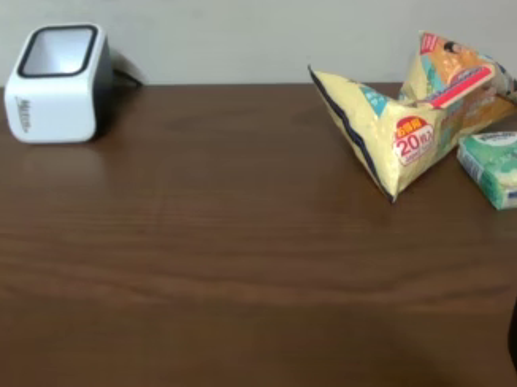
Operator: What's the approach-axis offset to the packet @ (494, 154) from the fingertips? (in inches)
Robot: For the fingertips to be even with the packet @ (494, 154), the arm must advance 12 in.
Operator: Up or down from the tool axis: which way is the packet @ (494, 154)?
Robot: For pointing at the packet @ (494, 154), the required vertical shift in the gripper frame is down.
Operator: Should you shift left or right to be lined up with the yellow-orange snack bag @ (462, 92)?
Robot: To grasp the yellow-orange snack bag @ (462, 92), the jaws have to slide right.
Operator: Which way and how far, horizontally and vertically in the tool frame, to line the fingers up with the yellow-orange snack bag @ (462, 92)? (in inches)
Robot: Aligning the claw with the yellow-orange snack bag @ (462, 92) in the end effector's frame takes 7 in right and 2 in down.
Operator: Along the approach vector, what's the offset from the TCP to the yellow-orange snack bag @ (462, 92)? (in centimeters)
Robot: The approach depth from the fingertips to the yellow-orange snack bag @ (462, 92) is about 35 cm.
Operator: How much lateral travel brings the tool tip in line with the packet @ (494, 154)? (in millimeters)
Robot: Centering the tool tip on the packet @ (494, 154) calls for a sideways translation of 206 mm right.
